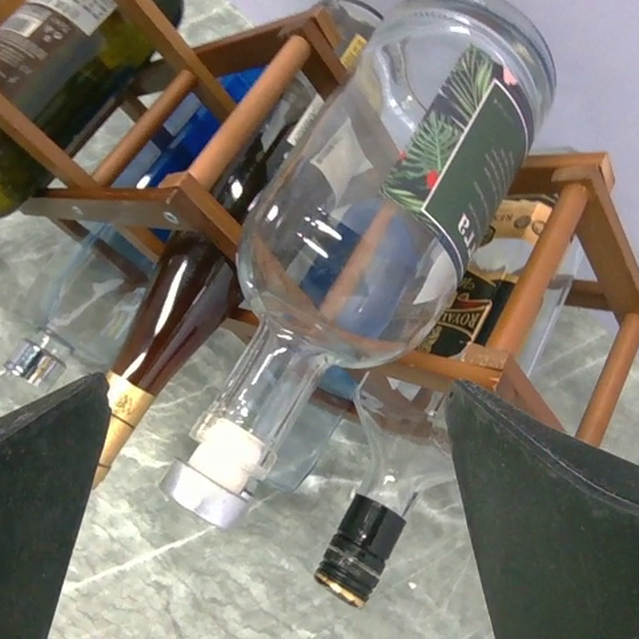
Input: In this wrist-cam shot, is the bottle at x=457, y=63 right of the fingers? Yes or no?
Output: yes
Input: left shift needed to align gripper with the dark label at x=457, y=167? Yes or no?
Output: no
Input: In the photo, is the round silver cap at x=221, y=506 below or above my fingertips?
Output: below
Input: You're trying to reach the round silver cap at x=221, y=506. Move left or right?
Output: left
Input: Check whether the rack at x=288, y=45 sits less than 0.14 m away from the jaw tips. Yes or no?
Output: no
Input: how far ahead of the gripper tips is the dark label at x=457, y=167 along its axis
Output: 103 mm
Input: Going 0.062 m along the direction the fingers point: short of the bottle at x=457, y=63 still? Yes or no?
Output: yes
